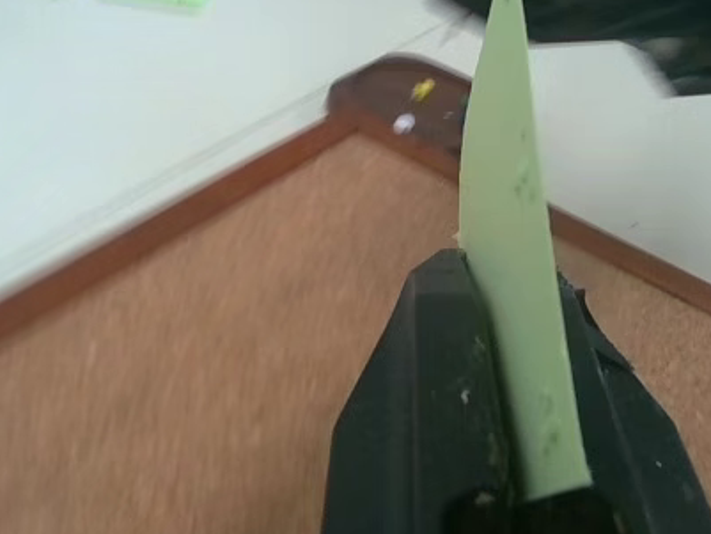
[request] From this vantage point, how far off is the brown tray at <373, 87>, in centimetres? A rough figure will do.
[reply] 39 cm
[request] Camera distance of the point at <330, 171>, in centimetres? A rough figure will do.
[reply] 32 cm
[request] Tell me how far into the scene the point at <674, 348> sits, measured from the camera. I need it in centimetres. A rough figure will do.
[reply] 27 cm
